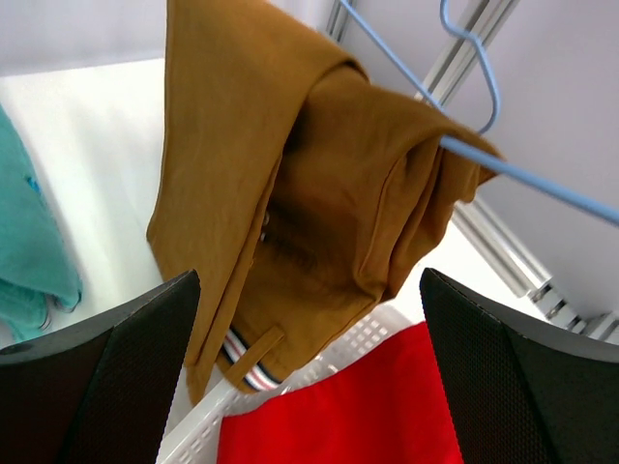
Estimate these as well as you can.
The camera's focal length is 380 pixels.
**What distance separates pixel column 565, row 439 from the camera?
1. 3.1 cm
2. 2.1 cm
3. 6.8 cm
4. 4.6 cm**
3

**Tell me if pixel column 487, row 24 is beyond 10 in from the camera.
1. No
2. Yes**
2

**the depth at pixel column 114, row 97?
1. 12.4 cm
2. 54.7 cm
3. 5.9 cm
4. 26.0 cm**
2

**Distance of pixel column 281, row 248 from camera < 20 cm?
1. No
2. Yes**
1

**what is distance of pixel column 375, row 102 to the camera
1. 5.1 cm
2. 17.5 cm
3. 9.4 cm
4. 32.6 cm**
2

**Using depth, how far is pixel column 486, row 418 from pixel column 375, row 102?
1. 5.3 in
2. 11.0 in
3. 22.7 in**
1

